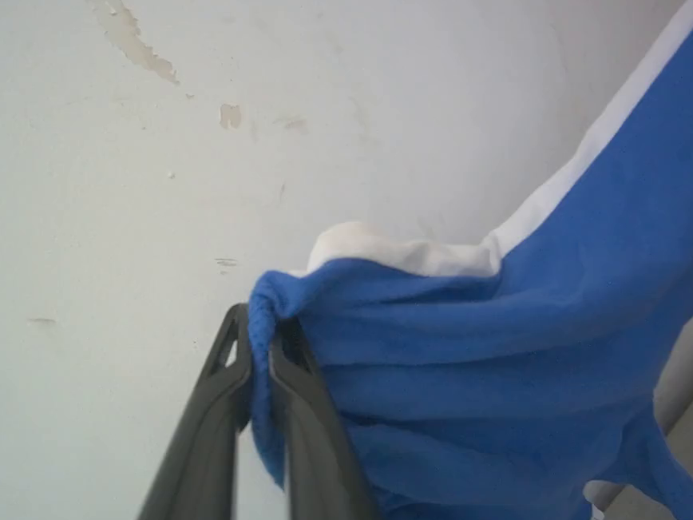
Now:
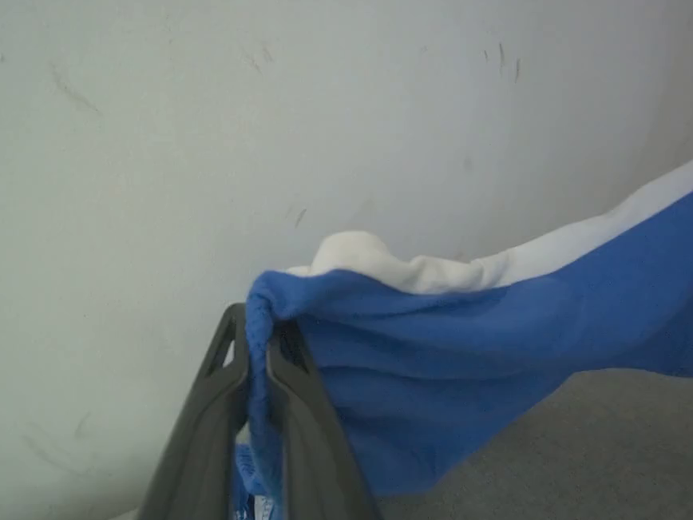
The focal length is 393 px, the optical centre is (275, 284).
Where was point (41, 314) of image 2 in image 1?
out of view
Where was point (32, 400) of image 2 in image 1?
out of view
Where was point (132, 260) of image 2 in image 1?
out of view
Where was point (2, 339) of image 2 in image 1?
out of view
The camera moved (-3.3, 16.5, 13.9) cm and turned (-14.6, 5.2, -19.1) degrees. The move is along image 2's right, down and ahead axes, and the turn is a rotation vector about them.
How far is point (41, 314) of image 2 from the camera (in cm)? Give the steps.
In image 1: out of view, so can't triangulate
Estimated depth ≈ 24.8 cm
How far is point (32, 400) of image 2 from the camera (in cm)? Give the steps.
In image 1: out of view, so can't triangulate
Estimated depth ≈ 28.0 cm
